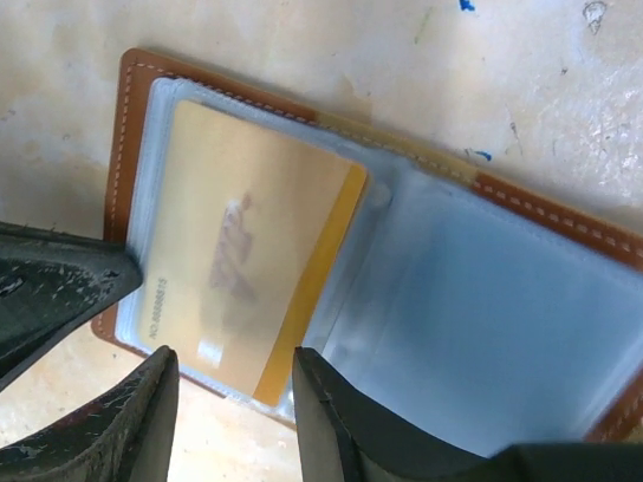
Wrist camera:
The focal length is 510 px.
For a two-finger grasp, how wide is the gold card?
(A) 3.6 centimetres
(B) 2.4 centimetres
(C) 5.4 centimetres
(D) 8.1 centimetres

(C)

Can you tell how far the card holder at column 517, row 321 is from the camera?
(A) 2.6 centimetres
(B) 5.6 centimetres
(C) 25.9 centimetres
(D) 12.0 centimetres

(D)

How far does the camera sit from the gold card?
(A) 7.0 centimetres
(B) 13.6 centimetres

(B)

